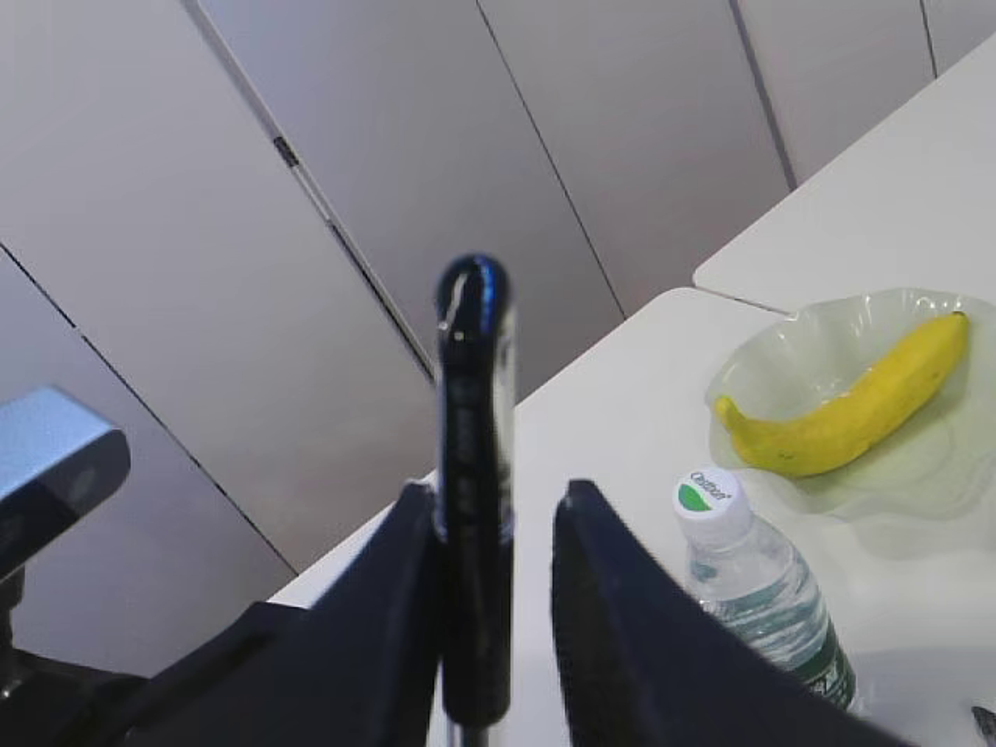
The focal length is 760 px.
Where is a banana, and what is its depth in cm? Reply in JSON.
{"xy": [848, 411], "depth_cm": 54.3}
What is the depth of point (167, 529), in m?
1.265
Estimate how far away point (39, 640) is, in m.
1.228
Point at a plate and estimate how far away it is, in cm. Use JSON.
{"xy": [810, 319], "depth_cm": 62.0}
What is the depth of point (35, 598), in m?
1.208
